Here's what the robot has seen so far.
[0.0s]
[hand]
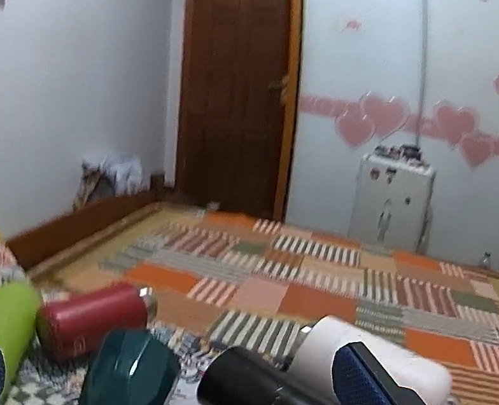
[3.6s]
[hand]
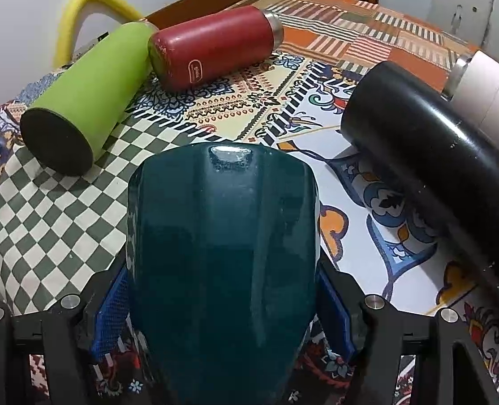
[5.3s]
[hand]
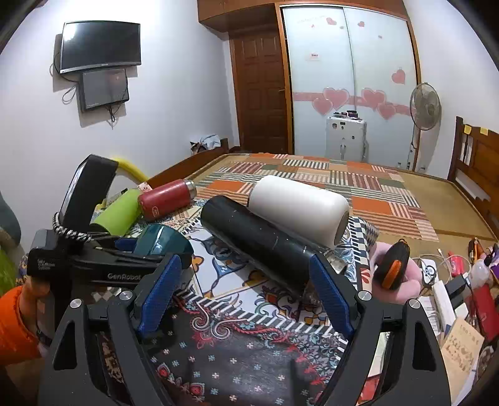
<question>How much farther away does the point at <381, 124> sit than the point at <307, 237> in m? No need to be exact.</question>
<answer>1.3m</answer>
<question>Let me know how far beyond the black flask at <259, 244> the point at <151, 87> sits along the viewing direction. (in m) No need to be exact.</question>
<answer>1.1m</answer>
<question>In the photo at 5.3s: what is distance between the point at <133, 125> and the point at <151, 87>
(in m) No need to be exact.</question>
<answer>0.4m</answer>
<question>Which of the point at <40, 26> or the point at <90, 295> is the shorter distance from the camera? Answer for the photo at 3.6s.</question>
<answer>the point at <90, 295></answer>
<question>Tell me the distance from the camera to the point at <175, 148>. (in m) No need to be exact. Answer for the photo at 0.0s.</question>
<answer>3.0m</answer>
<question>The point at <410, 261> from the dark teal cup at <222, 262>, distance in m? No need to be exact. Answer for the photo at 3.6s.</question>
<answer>0.1m</answer>
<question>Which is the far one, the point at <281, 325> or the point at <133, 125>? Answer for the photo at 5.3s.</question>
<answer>the point at <133, 125></answer>
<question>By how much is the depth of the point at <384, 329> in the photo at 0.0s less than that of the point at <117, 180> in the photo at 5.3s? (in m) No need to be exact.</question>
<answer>0.4m</answer>
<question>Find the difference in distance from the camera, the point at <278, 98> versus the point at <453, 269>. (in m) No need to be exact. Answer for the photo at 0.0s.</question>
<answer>1.5m</answer>
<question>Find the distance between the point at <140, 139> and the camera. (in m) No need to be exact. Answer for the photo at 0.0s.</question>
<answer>2.6m</answer>
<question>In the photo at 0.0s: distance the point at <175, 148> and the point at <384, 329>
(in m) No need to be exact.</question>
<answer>2.5m</answer>
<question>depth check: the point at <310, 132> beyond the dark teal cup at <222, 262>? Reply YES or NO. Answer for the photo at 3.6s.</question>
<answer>YES</answer>
